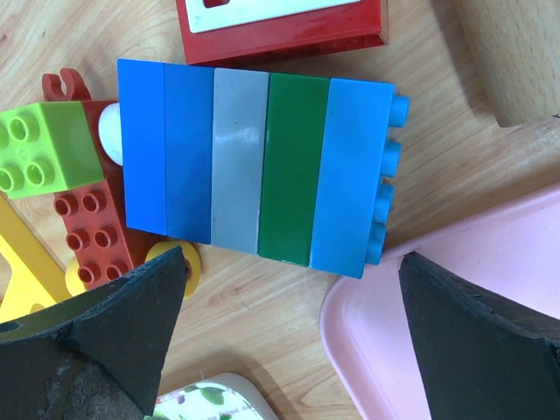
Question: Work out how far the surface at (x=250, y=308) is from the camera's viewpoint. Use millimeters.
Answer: About 185 millimeters.

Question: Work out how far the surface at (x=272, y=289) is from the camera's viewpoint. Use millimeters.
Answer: About 178 millimeters.

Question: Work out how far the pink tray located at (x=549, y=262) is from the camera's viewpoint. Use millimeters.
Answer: About 133 millimeters.

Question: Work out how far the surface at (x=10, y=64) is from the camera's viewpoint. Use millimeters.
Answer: About 192 millimeters.

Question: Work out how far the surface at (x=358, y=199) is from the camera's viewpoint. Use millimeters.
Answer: About 120 millimeters.

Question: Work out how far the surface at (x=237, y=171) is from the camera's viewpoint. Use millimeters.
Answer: About 132 millimeters.

